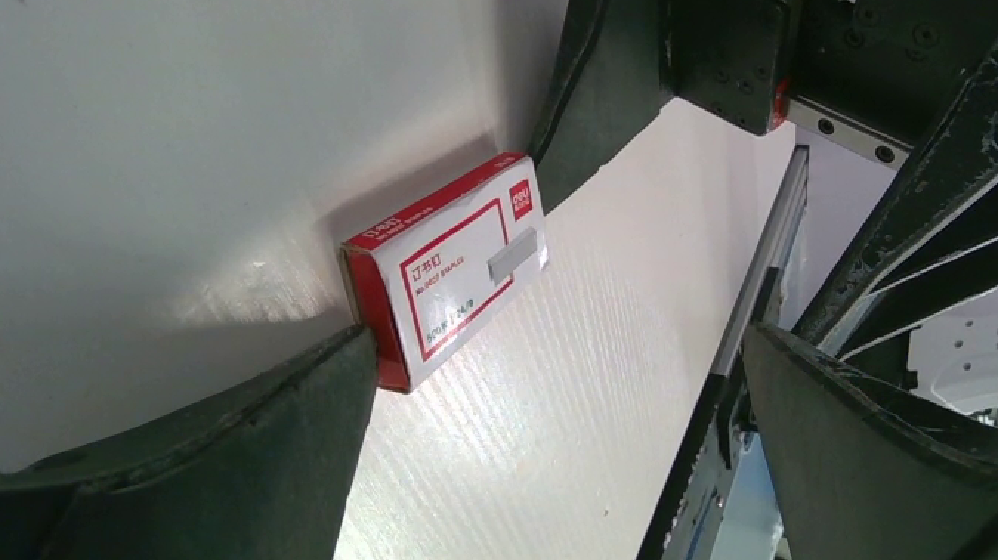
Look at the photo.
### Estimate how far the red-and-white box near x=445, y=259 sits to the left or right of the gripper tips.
left by 2.8 cm

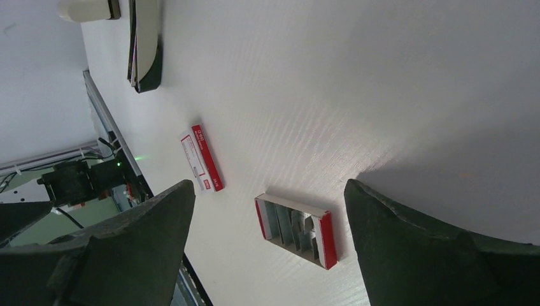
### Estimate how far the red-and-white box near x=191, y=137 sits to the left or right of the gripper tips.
left by 7.8 cm

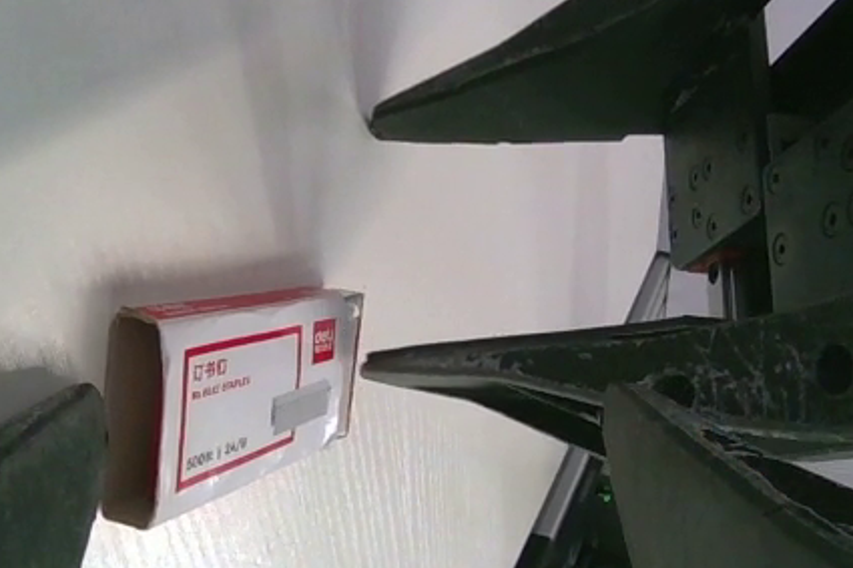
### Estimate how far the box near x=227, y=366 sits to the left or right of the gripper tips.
left by 2.4 cm

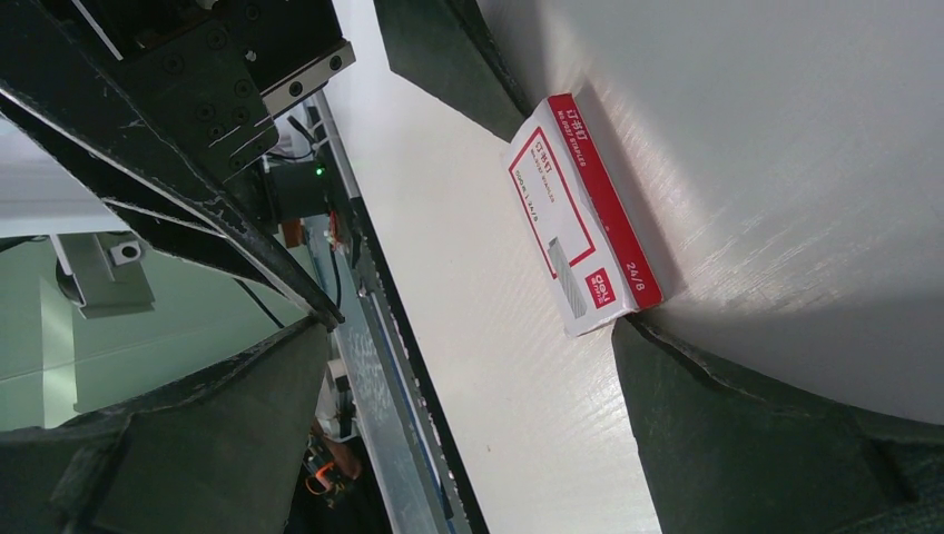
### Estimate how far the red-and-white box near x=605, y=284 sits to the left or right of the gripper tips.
right by 3.8 cm

